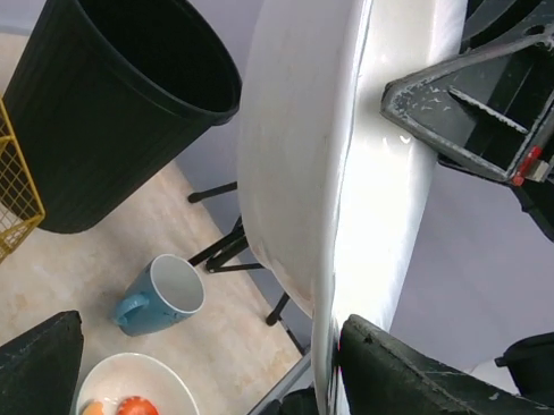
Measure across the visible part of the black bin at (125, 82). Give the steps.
True span ≈ 19.0 cm
Edge pixels: (40, 18), (158, 169)
Span in pixels = √((158 − 40)² + (169 − 18)²) = 192 px
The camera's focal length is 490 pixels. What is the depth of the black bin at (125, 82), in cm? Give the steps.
Depth = focal length × true span / span in pixels = 490 × 19.0 / 192 = 48.5 cm
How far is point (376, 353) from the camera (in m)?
0.116
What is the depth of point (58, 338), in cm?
12.7
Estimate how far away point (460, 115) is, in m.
0.232
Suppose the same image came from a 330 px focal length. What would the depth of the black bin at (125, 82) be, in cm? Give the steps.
Depth = focal length × true span / span in pixels = 330 × 19.0 / 192 = 32.7 cm
